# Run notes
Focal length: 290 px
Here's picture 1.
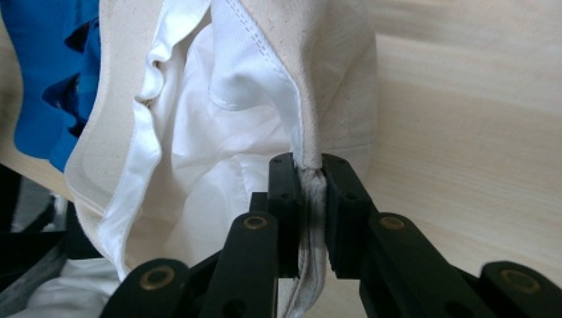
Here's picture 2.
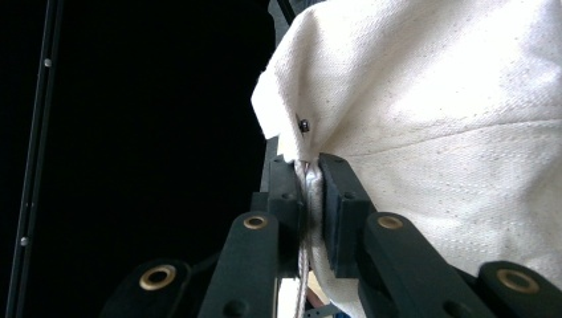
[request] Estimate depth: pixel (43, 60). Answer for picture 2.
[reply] roughly 86.0 cm
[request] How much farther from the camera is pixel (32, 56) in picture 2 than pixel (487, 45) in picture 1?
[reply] 68.2 cm
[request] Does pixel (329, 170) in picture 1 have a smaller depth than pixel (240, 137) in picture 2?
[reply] yes
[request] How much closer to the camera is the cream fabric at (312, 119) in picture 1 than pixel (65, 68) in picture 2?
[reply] 80.9 cm
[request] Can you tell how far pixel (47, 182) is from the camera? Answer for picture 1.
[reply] roughly 31.8 cm
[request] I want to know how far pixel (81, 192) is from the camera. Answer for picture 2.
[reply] roughly 94.3 cm
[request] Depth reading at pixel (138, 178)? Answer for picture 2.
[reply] roughly 105.0 cm
